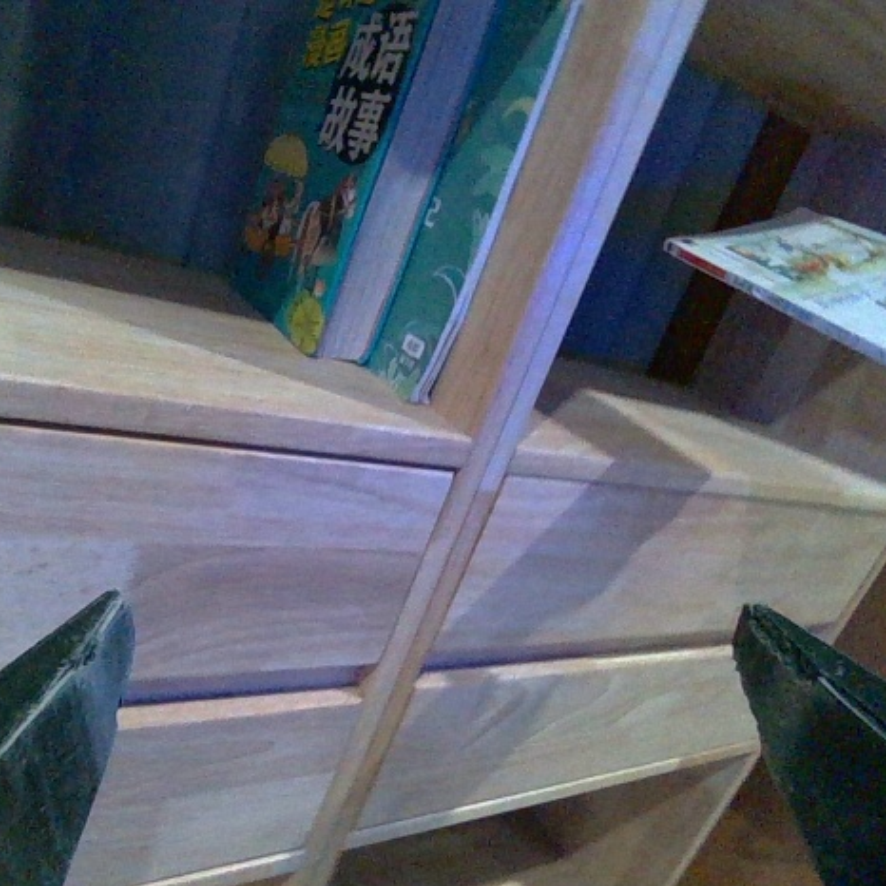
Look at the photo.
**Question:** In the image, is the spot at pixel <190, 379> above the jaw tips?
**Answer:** Yes.

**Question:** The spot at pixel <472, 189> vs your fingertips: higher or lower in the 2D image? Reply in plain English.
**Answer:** The spot at pixel <472, 189> is higher in the 2D image.

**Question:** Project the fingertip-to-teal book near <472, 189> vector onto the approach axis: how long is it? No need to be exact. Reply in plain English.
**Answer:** I'd say 35 centimeters.

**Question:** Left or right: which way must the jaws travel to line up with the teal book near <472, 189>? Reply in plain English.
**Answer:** The answer is right.

